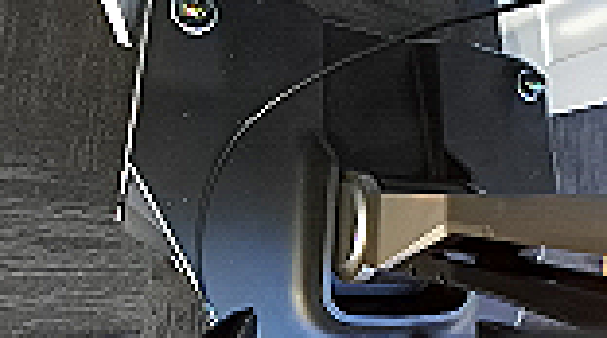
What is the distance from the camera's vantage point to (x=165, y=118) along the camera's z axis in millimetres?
389

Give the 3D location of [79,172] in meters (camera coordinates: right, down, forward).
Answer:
(-0.397, 0.007, 0.611)

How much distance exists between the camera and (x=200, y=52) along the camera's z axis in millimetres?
418

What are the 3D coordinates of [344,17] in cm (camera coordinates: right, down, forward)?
(9.2, -34.4, 80.3)

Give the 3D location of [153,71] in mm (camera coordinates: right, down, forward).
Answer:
(-169, -110, 395)

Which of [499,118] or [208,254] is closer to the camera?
[208,254]

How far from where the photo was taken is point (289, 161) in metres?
0.428

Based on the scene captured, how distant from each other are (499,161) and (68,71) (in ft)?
2.445

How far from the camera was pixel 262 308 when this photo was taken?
37.8 cm

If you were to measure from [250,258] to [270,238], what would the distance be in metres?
0.031

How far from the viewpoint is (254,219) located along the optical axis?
0.398m

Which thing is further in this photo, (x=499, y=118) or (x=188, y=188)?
(x=499, y=118)

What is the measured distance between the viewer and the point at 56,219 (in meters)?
0.594

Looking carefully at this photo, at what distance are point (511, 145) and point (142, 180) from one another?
0.545 metres

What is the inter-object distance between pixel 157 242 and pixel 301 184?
0.616ft

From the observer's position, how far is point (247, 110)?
425 mm

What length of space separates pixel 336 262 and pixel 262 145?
16.2 cm

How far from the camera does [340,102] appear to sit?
50.9cm

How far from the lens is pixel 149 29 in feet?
1.320

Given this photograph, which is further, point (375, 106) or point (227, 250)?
point (375, 106)

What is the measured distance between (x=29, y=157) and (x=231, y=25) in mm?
438
